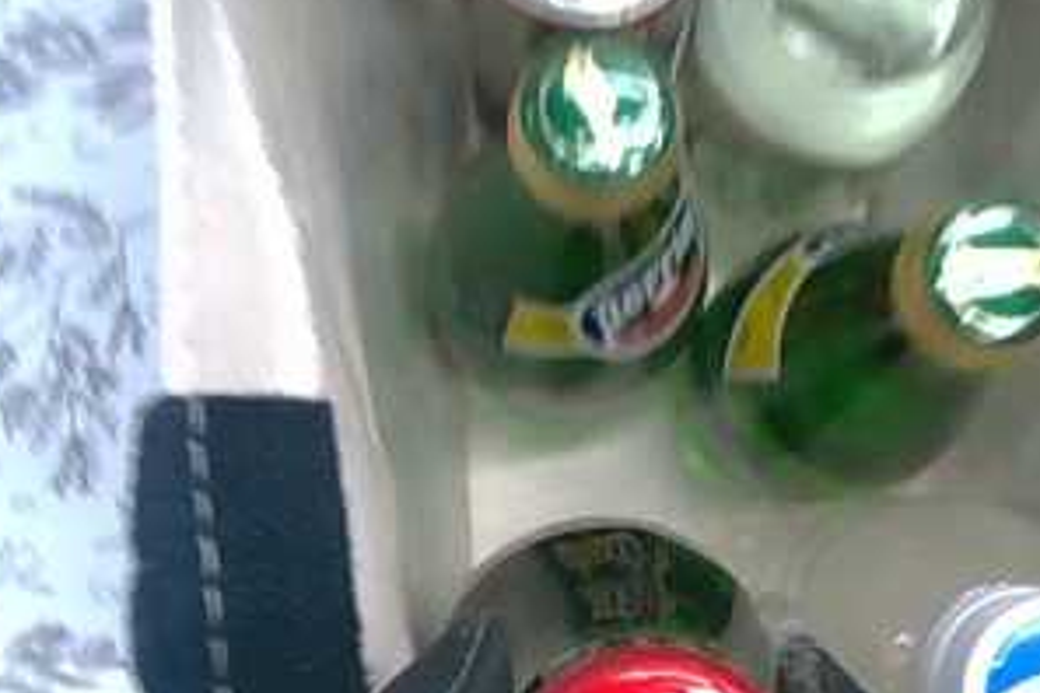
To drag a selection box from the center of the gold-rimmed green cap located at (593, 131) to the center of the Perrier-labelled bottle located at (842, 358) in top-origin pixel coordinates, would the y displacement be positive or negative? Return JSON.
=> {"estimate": "positive"}
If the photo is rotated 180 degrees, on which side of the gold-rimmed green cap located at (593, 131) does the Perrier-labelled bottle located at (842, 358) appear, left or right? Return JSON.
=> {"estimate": "left"}
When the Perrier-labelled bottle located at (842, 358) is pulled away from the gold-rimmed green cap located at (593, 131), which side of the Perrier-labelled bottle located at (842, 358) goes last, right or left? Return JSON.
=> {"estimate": "left"}
